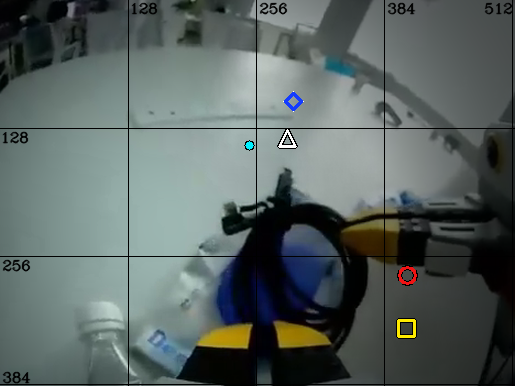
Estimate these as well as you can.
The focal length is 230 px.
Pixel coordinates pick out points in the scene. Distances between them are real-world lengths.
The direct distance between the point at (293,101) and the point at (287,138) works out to 198 millimeters.
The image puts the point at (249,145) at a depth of 327 millimeters.
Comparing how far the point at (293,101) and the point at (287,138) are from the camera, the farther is the point at (293,101).
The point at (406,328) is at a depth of 184 millimeters.
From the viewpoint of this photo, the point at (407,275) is 239 millimeters away.
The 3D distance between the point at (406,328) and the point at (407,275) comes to 75 millimeters.
